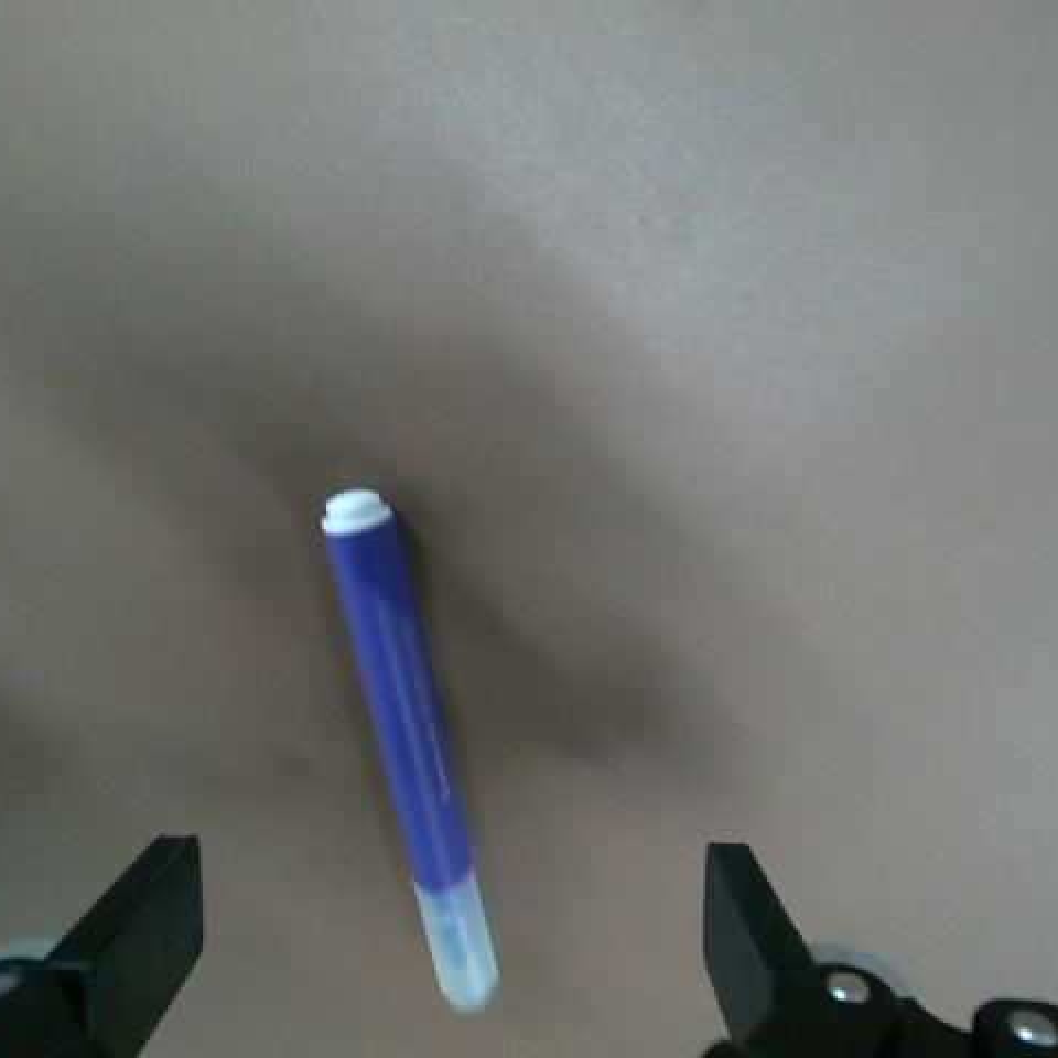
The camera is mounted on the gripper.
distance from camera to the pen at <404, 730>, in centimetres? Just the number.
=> 19.7
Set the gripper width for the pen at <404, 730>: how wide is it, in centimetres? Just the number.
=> 1.5
